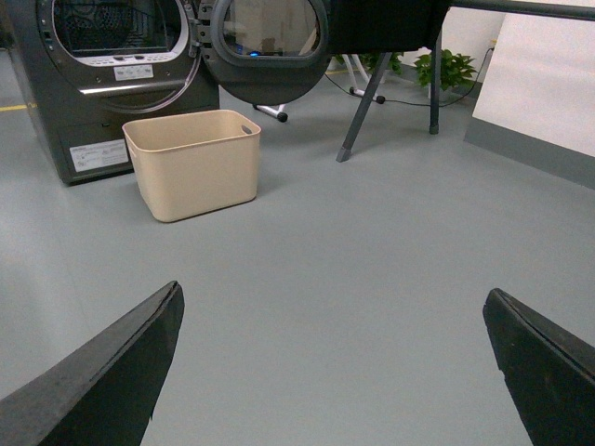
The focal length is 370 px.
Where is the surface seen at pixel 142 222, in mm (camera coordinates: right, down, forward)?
(-465, -19, 1118)

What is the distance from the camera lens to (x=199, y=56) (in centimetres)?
123.6

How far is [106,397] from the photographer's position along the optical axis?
6.8 centimetres

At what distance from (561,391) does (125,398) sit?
89 mm

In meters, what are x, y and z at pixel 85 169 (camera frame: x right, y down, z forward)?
(-0.691, -0.194, 1.208)

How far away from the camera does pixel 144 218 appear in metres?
1.14

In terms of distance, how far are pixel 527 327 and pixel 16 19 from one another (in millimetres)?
1316

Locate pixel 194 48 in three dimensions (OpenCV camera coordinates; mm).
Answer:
(-337, -594, 1218)

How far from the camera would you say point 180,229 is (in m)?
1.11

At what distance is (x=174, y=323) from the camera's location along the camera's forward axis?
95mm

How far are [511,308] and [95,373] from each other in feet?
0.30

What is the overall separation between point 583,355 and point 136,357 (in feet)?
0.30

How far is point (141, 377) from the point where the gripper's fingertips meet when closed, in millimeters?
51

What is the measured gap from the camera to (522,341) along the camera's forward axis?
8.5cm

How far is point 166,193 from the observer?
107.0 cm

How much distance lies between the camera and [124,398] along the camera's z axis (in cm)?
7.4

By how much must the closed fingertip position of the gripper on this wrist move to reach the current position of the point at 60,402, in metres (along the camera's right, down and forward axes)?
(-0.049, 0.010, -0.042)

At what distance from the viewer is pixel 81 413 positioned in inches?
2.42
